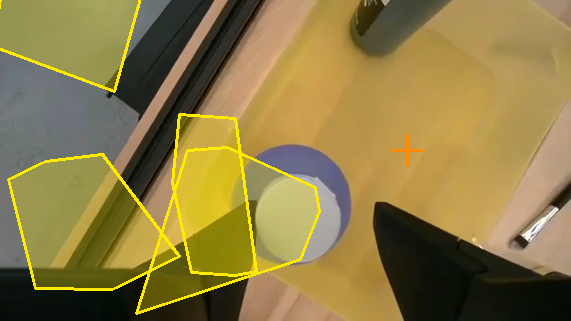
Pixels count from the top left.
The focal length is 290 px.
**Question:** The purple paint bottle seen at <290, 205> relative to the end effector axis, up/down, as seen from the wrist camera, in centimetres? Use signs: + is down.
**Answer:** -1.2

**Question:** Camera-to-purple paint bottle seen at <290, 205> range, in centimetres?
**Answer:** 9.0

